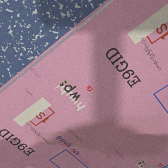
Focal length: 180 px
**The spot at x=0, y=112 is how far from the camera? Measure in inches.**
Maybe 4.8 in.

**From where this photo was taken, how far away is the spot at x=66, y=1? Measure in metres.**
Around 0.111 m.

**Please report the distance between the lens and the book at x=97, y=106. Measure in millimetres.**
Depth: 121 mm.

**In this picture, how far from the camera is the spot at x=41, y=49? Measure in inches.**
That's 4.9 in.

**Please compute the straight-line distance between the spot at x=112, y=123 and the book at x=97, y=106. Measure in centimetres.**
I'd say 1.8 cm.

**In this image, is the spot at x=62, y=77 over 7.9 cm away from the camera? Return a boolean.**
true

